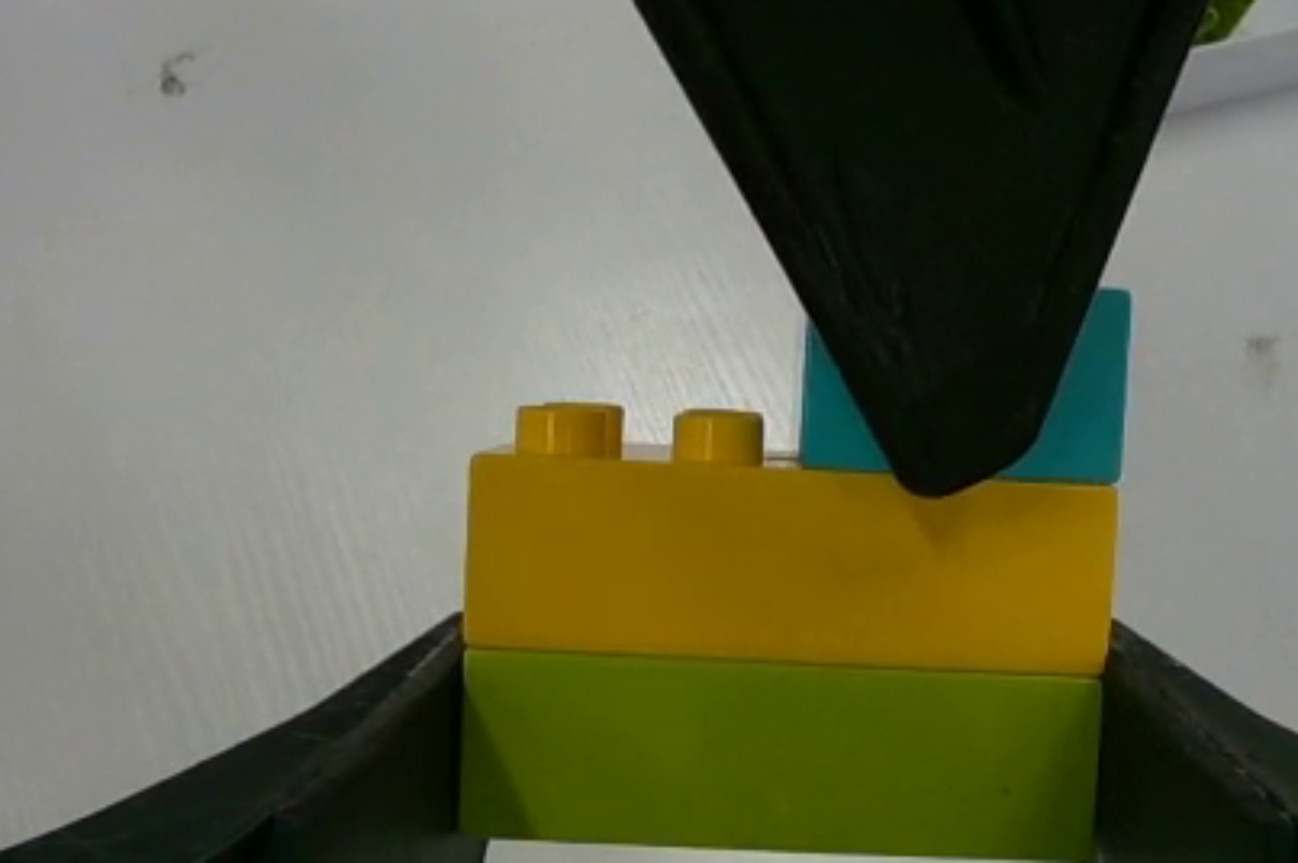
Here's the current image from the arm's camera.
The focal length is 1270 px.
**Question:** how long is the yellow brick at <600, 552> actually, not in the image
a. 13.3 centimetres
b. 28.2 centimetres
c. 6.2 centimetres
**Answer:** c

**Question:** Planning a pinch grasp: is the yellow brick at <600, 552> narrower than the 4.5 centimetres finger gap?
a. No
b. Yes
**Answer:** b

